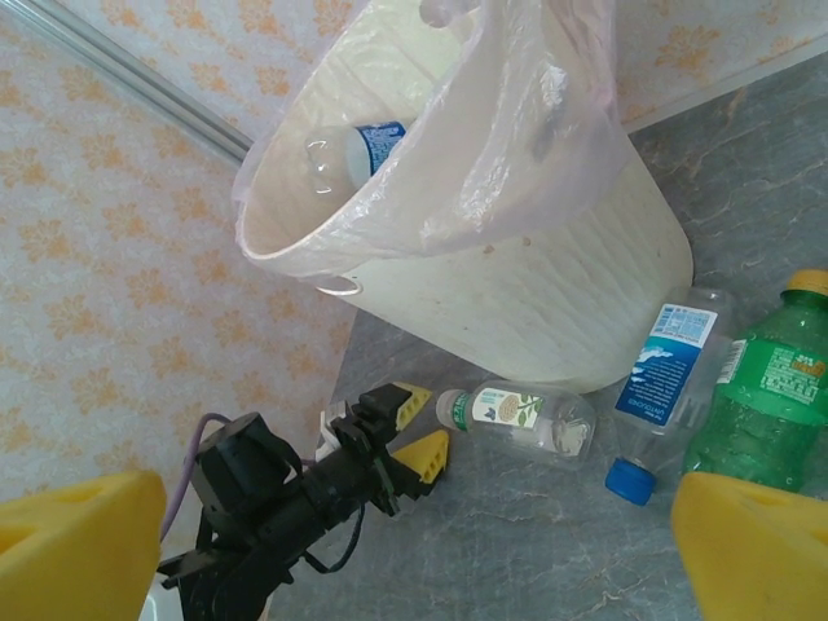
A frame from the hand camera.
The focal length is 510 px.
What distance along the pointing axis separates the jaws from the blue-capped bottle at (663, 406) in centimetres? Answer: 21.0 cm.
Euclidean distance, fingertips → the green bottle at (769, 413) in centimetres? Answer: 29.1 cm.
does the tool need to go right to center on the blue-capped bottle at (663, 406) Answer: Yes.
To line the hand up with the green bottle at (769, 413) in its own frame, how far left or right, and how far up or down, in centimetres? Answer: Right by 20.7 cm / down by 11.4 cm.
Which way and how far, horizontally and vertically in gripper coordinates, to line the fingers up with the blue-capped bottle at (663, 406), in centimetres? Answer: Right by 16.6 cm / down by 14.0 cm.
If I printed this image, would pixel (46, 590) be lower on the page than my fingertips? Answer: Yes.
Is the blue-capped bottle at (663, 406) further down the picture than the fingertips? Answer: No.
